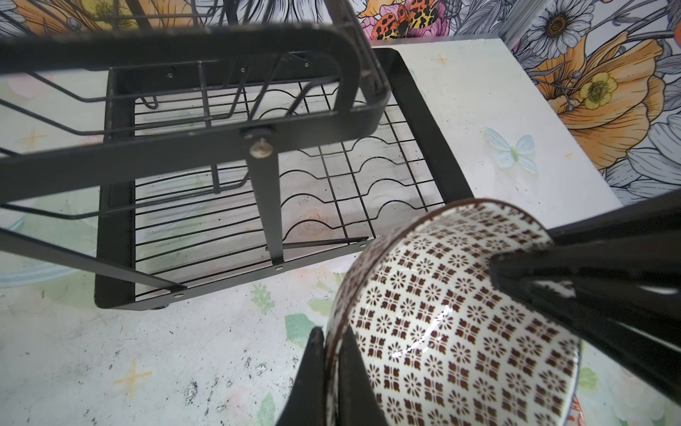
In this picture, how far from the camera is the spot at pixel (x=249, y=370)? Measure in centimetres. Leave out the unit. 26
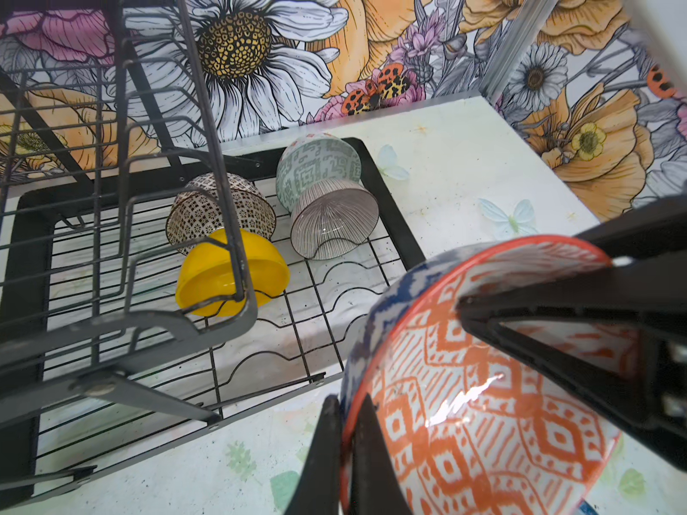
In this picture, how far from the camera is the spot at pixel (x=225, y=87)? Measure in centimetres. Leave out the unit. 43
